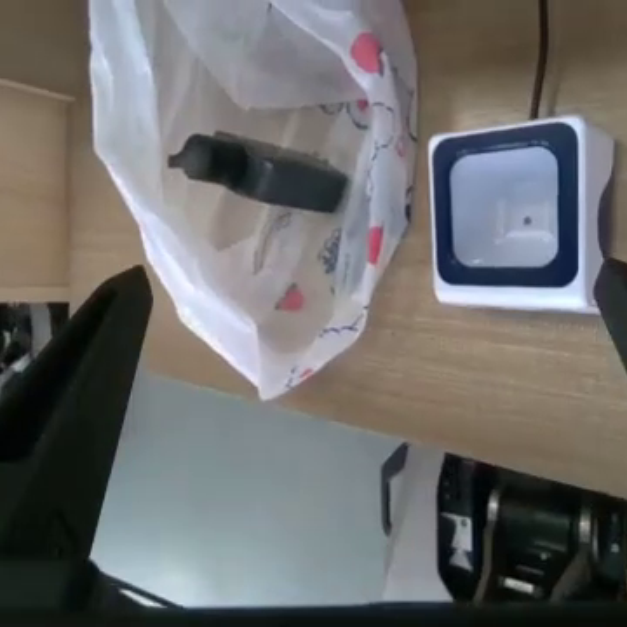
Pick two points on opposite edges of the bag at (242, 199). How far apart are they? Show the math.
Actual span ≈ 21.1 cm
Endpoints: (126, 199), (410, 199)
Span in pixels = 410 − 126 = 284 px
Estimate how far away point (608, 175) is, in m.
0.341
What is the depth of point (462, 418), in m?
0.408
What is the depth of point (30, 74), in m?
0.665
